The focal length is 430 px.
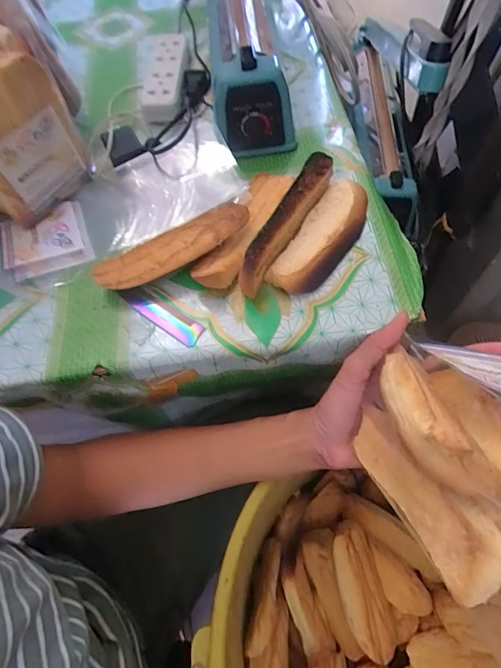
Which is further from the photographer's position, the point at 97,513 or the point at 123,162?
the point at 123,162

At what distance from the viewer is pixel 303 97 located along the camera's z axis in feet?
1.69

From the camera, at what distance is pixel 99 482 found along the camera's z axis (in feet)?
1.21

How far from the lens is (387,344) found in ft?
1.03

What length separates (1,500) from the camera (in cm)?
28.2

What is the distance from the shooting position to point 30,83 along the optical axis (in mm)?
356

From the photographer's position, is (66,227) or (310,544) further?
(310,544)

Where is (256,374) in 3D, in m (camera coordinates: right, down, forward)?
(0.006, 0.037, 0.394)

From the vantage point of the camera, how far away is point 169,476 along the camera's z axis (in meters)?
0.37

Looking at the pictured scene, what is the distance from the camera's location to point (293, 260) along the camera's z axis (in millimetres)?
365

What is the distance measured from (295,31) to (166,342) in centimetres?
51.6

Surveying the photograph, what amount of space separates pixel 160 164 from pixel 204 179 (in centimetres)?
6.1

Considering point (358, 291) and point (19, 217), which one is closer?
point (358, 291)

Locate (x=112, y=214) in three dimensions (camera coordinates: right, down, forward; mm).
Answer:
(-136, -118, 425)

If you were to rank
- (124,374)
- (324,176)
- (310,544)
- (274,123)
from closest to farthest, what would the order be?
(124,374) → (324,176) → (274,123) → (310,544)

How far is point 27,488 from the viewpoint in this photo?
1.009 ft

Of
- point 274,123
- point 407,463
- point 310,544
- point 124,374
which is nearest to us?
point 407,463

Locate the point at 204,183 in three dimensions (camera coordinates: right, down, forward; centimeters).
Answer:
(-4.5, -14.6, 42.0)

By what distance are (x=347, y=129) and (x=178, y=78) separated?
0.20 m

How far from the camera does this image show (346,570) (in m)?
0.46

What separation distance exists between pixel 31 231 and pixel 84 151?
0.10 metres

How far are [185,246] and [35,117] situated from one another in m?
0.17

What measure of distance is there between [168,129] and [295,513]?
0.49 m
